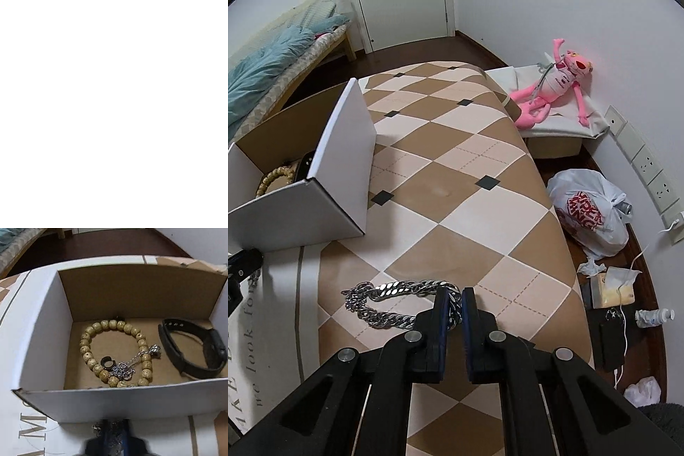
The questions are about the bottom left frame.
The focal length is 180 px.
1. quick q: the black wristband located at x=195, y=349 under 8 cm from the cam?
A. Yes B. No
B.
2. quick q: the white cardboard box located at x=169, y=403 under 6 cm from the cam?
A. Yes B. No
B.
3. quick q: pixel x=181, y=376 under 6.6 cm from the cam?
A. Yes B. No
B.
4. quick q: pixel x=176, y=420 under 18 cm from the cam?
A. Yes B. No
A.
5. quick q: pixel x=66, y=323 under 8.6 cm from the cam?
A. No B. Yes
A.
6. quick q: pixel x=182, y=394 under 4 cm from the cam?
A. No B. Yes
A.
